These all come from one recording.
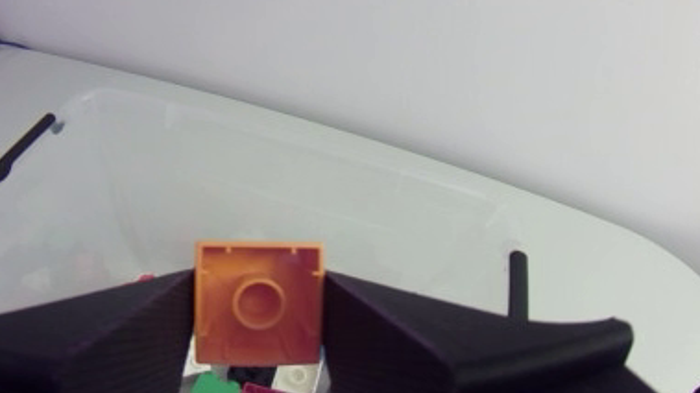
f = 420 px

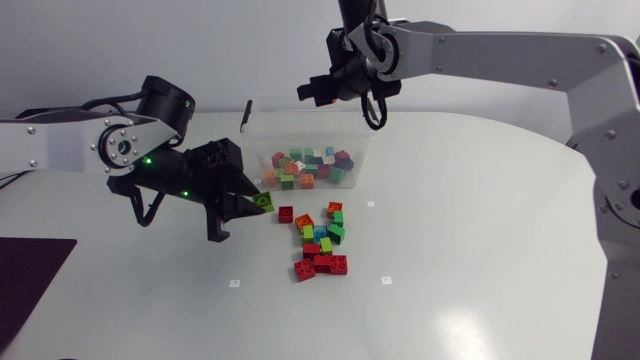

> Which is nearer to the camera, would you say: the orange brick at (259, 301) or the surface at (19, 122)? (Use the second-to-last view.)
orange brick at (259, 301)
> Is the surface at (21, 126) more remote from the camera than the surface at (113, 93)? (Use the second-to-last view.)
Yes
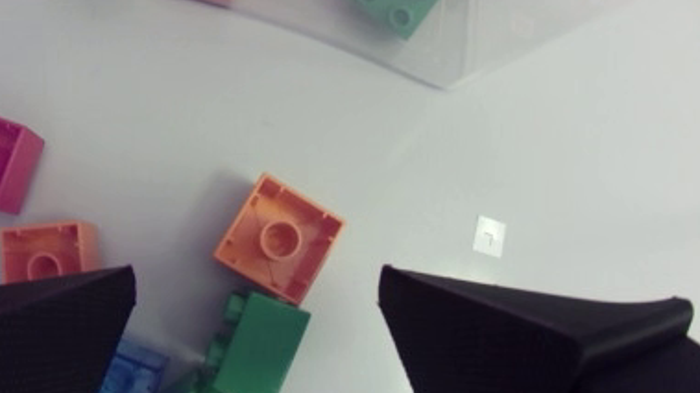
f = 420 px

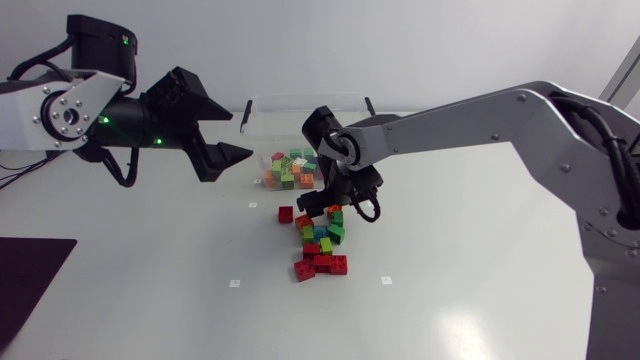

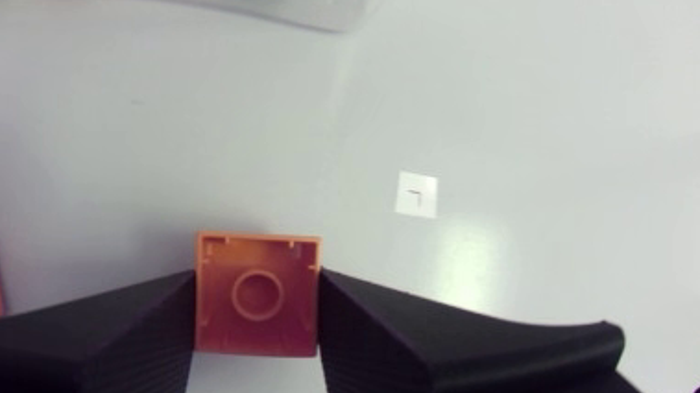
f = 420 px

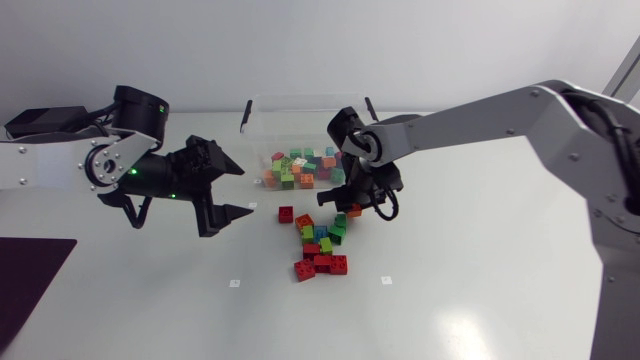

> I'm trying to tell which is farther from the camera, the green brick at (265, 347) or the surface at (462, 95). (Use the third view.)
surface at (462, 95)
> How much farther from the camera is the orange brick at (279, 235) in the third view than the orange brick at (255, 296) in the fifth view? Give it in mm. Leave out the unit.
35
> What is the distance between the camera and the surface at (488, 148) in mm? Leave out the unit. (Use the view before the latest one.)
163
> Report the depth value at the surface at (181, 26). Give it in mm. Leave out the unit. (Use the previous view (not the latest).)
138
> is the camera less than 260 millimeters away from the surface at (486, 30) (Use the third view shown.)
Yes
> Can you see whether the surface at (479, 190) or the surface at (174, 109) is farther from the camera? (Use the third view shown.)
surface at (479, 190)
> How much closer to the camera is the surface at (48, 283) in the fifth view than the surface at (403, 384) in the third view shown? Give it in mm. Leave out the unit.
42
